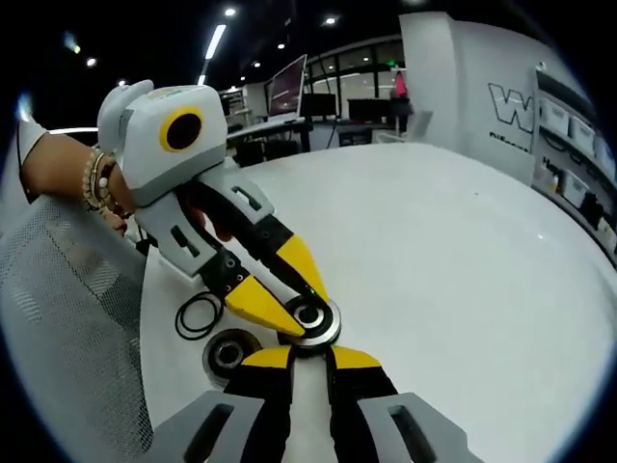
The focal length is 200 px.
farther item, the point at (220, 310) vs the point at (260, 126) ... the point at (260, 126)
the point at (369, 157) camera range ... 53.0 centimetres
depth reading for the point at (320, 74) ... 320.8 centimetres
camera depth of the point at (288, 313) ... 11.0 centimetres
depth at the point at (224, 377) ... 9.1 centimetres
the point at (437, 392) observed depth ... 8.6 centimetres
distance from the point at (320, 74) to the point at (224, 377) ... 486.4 centimetres
